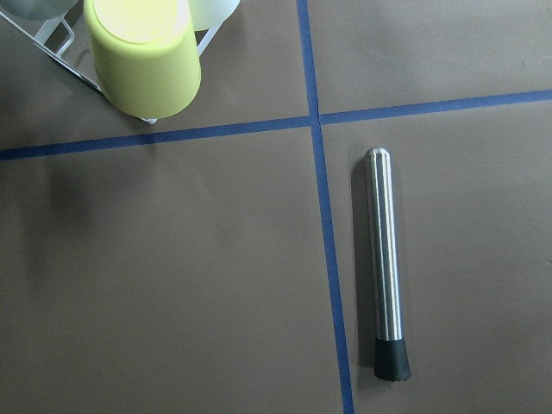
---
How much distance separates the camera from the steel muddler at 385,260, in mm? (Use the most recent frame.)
About 360 millimetres
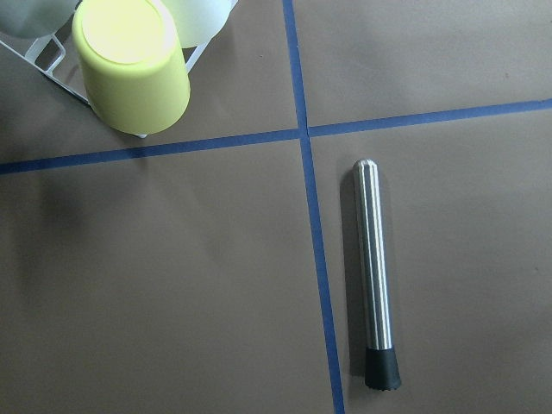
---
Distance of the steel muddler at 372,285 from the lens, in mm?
About 365 millimetres
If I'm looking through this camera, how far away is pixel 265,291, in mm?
About 378 millimetres
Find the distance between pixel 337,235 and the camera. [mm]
About 381 millimetres
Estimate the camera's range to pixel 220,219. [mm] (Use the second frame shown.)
About 379 millimetres
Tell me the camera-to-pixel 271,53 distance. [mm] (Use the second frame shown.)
About 385 millimetres
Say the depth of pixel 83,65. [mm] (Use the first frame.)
About 374 millimetres
